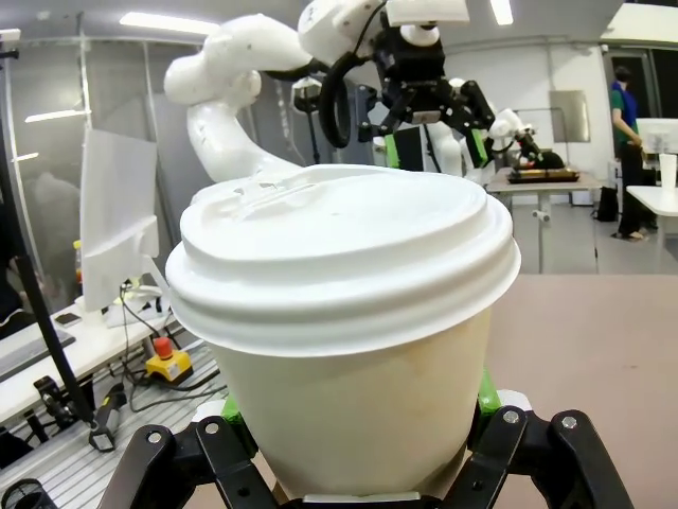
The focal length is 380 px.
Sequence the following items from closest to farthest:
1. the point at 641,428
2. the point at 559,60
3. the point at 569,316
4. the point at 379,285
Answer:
the point at 379,285
the point at 641,428
the point at 569,316
the point at 559,60

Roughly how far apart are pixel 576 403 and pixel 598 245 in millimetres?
3666

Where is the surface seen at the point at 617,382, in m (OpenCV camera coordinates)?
(0.312, 0.132, 0.338)

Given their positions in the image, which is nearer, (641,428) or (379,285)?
(379,285)

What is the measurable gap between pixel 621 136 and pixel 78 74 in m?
5.096

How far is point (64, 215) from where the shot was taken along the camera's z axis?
8.189ft

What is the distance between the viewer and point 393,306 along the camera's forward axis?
6.1 centimetres

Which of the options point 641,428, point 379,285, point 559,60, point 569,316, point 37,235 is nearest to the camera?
point 379,285

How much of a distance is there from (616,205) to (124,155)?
16.393 ft

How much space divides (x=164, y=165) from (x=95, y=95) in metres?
0.952

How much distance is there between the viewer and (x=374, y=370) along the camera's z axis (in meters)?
0.067

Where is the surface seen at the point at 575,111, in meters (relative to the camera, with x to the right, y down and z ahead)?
(3.281, -2.104, 4.339)

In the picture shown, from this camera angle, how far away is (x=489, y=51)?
4.661m

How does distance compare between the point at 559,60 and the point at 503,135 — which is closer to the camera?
the point at 503,135

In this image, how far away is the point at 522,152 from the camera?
1.902 m

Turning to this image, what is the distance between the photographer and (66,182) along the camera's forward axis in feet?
8.161

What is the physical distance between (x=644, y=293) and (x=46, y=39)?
3.640 metres

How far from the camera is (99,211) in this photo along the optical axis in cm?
69.0

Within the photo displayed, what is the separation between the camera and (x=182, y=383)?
0.777 meters

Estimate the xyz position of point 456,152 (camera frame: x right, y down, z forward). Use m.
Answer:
(0.633, -0.603, 1.958)

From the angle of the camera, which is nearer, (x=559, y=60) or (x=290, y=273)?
(x=290, y=273)

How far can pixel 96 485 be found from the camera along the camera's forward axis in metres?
0.477

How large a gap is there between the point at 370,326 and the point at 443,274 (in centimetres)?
1.5
